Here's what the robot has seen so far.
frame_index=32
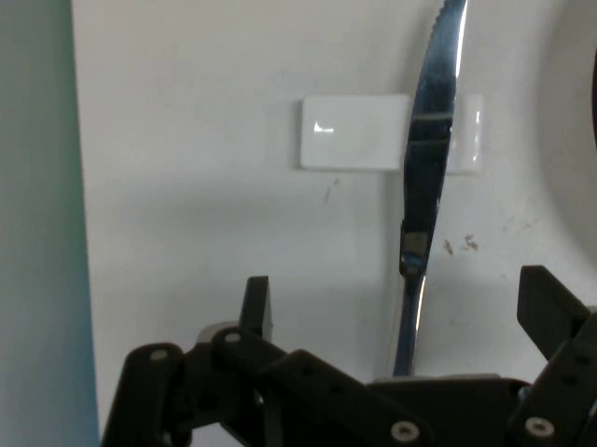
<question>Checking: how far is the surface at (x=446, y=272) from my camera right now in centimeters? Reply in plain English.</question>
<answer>Approximately 25.2 centimeters.</answer>
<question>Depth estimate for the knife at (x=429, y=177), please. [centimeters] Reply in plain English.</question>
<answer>23.9 centimeters from the camera.</answer>
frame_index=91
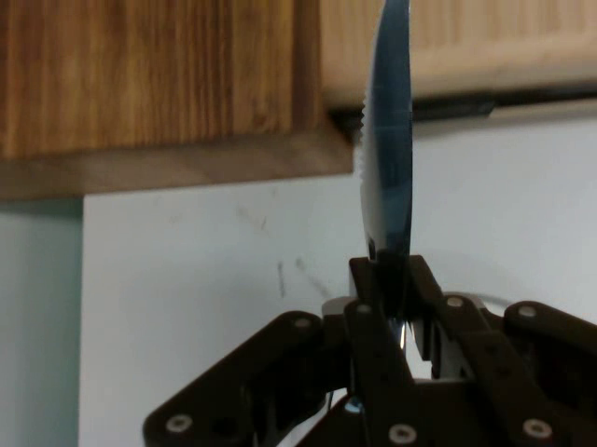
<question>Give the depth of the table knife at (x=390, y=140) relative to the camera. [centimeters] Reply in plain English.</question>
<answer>Roughly 16.7 centimeters from the viewpoint.</answer>
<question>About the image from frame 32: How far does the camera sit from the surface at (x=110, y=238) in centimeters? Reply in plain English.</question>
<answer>Approximately 28.4 centimeters.</answer>
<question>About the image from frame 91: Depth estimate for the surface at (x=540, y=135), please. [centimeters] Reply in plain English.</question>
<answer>It's roughly 41.5 centimeters from the lens.</answer>
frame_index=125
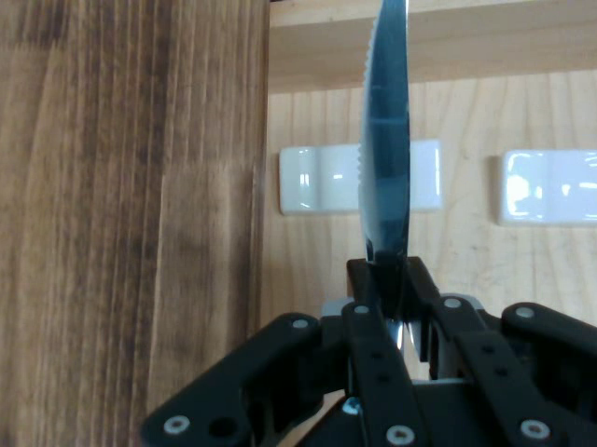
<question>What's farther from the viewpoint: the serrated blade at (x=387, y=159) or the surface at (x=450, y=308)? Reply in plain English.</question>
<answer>That would be the serrated blade at (x=387, y=159).</answer>
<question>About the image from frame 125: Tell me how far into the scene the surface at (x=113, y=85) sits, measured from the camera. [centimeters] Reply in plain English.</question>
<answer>Depth: 29.8 centimeters.</answer>
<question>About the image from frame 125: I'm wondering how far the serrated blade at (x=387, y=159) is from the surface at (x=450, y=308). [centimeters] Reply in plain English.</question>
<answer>It comes to 5.0 centimeters.</answer>
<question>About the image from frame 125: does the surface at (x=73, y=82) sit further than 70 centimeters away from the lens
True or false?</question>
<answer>False.</answer>
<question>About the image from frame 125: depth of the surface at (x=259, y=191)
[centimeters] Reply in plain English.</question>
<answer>27.8 centimeters from the camera.</answer>
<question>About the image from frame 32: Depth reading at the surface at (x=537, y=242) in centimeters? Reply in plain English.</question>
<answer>It's 24.3 centimeters away.</answer>
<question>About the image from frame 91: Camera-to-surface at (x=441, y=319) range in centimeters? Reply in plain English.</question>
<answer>The surface at (x=441, y=319) sits about 14.2 centimeters away.</answer>
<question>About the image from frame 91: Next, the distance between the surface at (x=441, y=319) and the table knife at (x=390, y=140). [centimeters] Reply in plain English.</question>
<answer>Straight line: 5.5 centimeters.</answer>
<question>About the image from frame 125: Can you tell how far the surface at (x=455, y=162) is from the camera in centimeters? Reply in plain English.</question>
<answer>The surface at (x=455, y=162) sits about 35.8 centimeters away.</answer>
